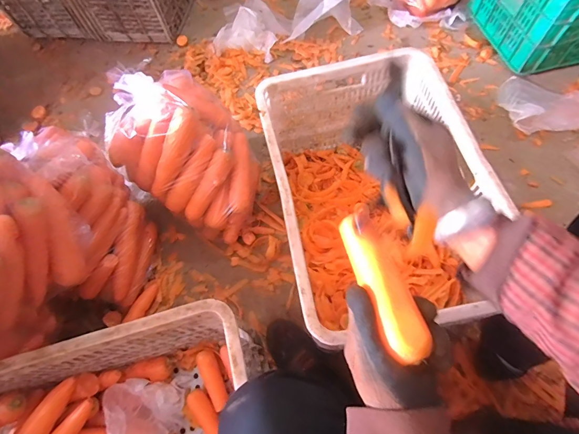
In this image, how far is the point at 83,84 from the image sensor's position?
1.071 meters

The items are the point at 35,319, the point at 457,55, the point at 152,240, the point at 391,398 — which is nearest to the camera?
the point at 391,398

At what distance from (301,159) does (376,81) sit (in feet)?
0.849

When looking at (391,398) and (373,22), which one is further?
(373,22)

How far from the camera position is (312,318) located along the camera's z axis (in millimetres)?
472

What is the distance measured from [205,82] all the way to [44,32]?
2.059 ft

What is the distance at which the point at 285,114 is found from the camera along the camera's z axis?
76.1cm

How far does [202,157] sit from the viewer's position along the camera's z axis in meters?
0.700

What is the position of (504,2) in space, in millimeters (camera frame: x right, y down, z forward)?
(623, -621, 960)

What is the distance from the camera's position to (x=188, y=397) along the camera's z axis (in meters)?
0.642

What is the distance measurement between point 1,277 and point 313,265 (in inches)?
19.98

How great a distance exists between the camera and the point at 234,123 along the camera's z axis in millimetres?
753

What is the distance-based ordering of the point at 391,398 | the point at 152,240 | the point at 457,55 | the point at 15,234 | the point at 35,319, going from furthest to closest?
the point at 457,55 → the point at 152,240 → the point at 35,319 → the point at 15,234 → the point at 391,398

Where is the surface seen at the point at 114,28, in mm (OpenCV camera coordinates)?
(-571, -616, 1081)

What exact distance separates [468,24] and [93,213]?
121.3cm

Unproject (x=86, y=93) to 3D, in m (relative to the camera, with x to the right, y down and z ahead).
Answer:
(-0.648, -0.393, 1.058)

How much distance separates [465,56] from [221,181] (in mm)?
863

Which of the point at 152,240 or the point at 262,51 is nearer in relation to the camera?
the point at 152,240

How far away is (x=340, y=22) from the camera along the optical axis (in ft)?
3.560

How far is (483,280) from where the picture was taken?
0.304 m

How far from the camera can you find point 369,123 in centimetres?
33.6

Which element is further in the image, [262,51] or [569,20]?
[262,51]

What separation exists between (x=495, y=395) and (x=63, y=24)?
1593 mm
